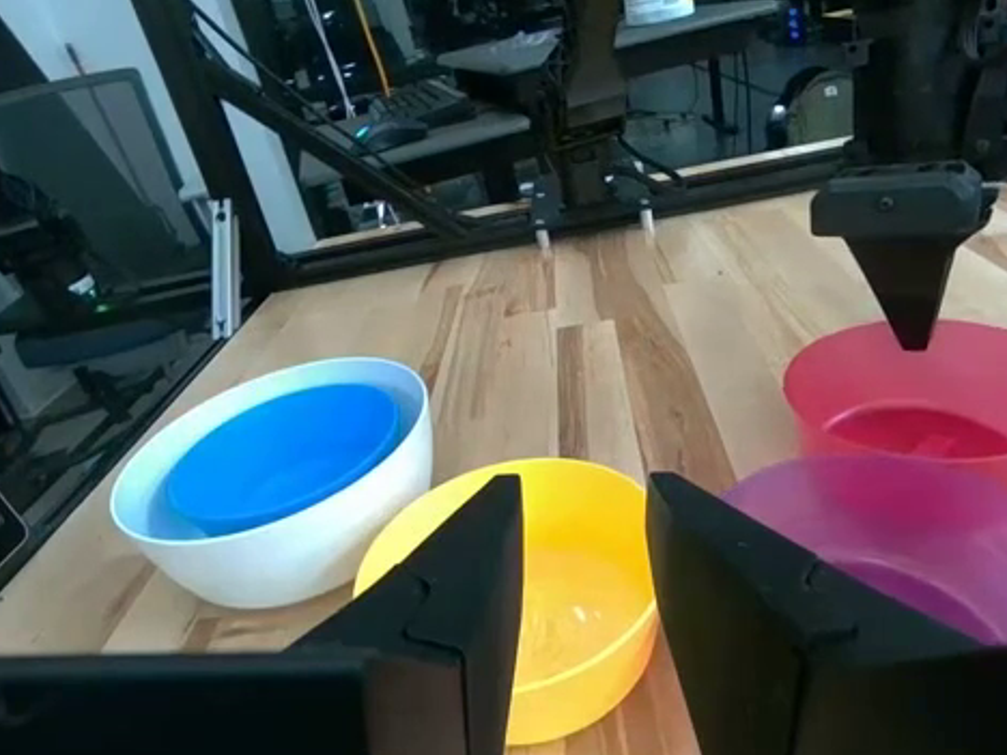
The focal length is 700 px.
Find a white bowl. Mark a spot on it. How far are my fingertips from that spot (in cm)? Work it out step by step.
Where the fingertips would meet: pixel (593, 500), depth: about 10.9 cm
White bowl: pixel (257, 556), depth: about 29.2 cm
Forward = object depth - fingertip depth = 29.2 - 10.9 = 18.3 cm
Right of the fingertips: about -12.3 cm
Down from the fingertips: about 5.5 cm
Straight-line distance = sqrt(forward^2 + right^2 + down^2) = sqrt(18.3^2 + (-12.3)^2 + 5.5^2) = 22.7 cm
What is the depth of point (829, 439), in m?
0.292
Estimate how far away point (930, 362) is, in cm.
35.4
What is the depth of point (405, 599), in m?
0.066
